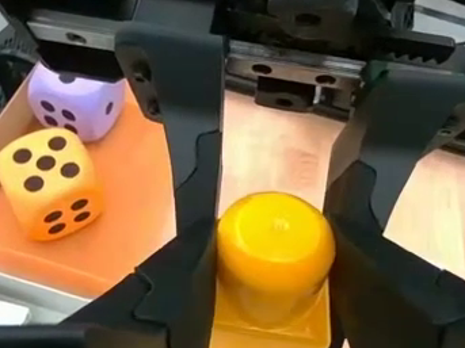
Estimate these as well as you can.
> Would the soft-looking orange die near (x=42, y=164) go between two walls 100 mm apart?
Yes
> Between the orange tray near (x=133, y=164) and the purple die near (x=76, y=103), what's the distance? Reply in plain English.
They're about 96 mm apart.
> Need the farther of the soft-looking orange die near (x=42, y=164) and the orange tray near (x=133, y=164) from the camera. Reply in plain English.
It's the orange tray.
